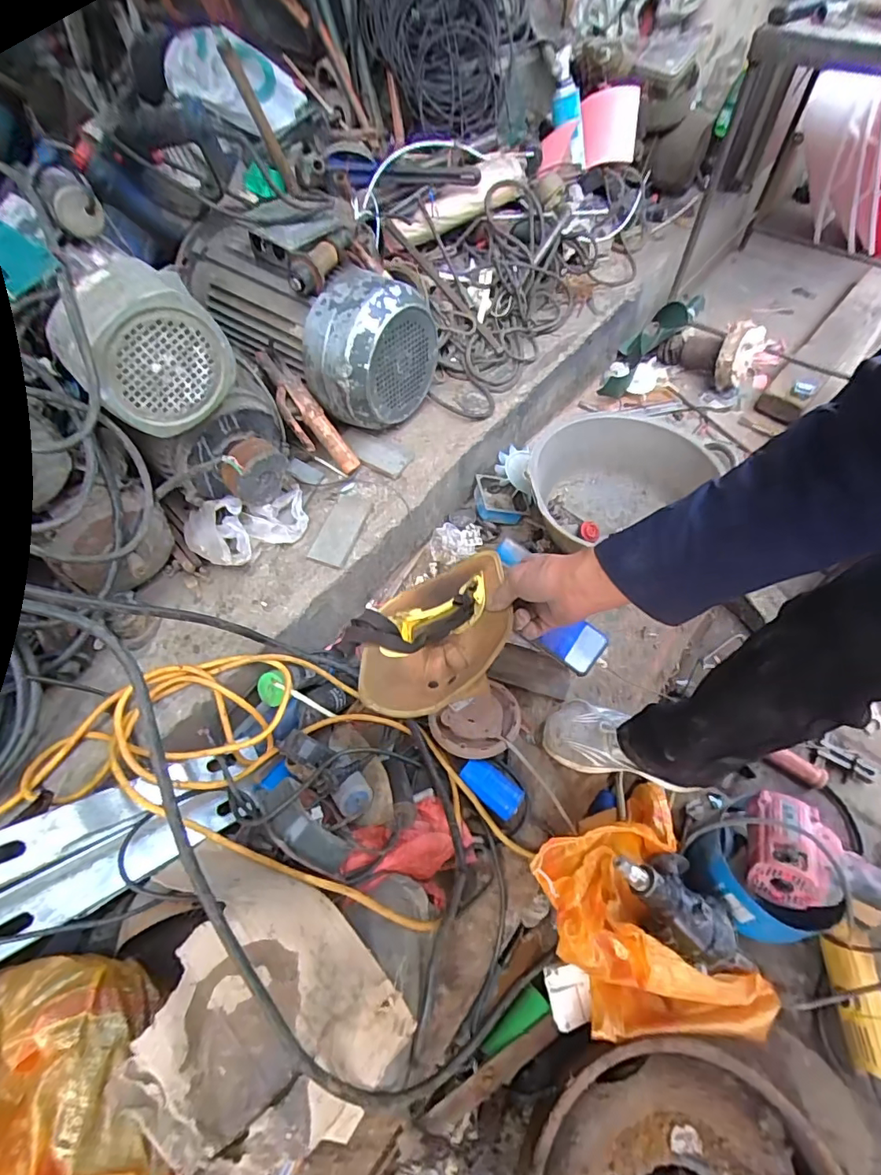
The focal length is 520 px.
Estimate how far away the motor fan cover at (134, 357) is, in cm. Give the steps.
Edges: (83, 278), (205, 419)
Real span: about 23.8 cm
Span in the image = sqrt((205 - 83)^2 + (419 - 278)^2) = 186 px
Distance from the camera = focal length * real span / span in the image = 520 * 23.8 / 186 = 66.5 cm
